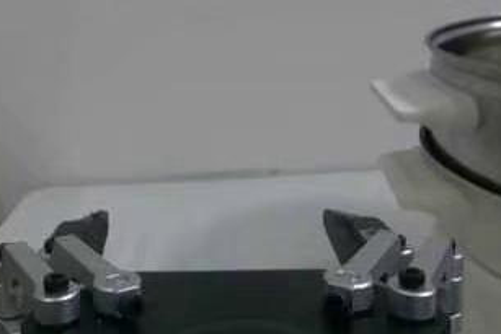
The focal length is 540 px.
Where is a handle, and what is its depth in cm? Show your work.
Position in the image: (421, 101)
Edges: (381, 100), (474, 100)
Apparent size = 474 - 381 = 93 px
Real size ≈ 5.3 cm
Distance = focal length * real size / apparent size = 540 * 5.3 / 93 = 30.8 cm
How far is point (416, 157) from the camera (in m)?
0.378
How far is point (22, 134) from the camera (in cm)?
72.9
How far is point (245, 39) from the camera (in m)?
0.676
